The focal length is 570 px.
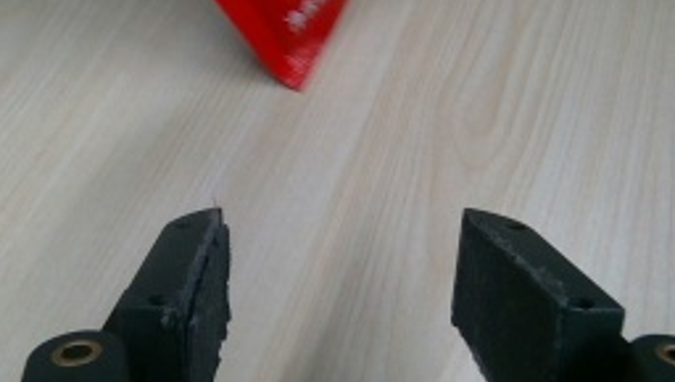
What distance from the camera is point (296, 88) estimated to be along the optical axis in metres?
0.192

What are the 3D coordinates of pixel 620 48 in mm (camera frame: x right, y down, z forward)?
(101, -51, 215)

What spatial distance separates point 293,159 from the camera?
178 mm

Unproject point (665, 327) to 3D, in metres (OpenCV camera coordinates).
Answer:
(0.091, 0.038, 0.164)

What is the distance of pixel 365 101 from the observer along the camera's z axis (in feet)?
0.630

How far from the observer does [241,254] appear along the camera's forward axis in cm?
16.1

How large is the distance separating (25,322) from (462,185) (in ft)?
0.432

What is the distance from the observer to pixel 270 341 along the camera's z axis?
0.150 m

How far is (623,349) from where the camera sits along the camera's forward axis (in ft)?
0.237

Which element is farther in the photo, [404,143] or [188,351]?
[404,143]

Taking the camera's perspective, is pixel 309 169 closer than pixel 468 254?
No

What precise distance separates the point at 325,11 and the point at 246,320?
10.7 centimetres

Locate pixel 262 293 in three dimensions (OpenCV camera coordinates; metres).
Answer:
(-0.021, 0.028, 0.156)

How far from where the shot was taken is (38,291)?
15.0cm

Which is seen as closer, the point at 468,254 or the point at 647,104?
the point at 468,254

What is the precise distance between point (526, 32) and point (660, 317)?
10.7 cm

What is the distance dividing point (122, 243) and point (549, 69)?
15.4cm

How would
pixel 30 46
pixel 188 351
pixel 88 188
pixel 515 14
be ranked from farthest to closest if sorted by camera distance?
1. pixel 515 14
2. pixel 30 46
3. pixel 88 188
4. pixel 188 351

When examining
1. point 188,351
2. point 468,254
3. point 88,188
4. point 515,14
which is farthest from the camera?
point 515,14

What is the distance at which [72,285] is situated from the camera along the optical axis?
0.496 feet

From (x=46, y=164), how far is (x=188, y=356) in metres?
0.123

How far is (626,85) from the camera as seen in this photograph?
20.7 cm

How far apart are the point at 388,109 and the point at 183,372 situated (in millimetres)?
135
